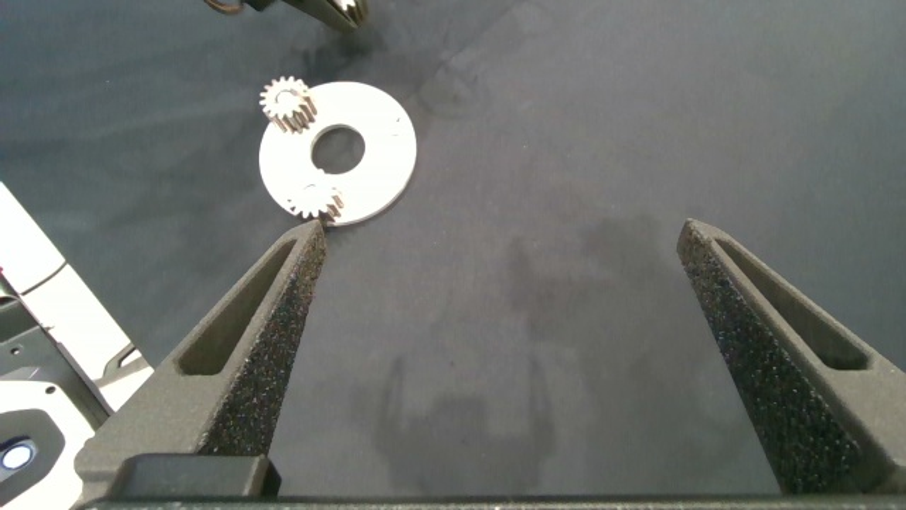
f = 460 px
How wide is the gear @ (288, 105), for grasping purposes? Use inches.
About 1.5 in

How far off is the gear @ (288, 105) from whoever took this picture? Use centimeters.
About 38.9 cm

